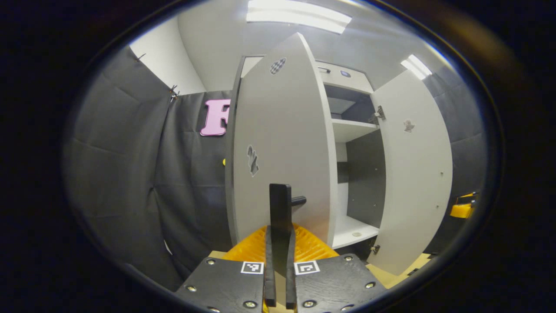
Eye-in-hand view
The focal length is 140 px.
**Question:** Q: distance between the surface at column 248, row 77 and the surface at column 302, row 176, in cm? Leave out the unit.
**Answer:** 34.6

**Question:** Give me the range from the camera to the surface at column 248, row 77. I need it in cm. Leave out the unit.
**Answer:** 32.5

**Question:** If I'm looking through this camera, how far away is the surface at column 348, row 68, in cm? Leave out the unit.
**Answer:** 39.9

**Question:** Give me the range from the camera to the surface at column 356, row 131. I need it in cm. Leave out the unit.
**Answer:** 47.3

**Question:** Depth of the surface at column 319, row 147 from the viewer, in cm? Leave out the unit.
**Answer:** 14.9

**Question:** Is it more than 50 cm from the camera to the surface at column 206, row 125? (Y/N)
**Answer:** Y

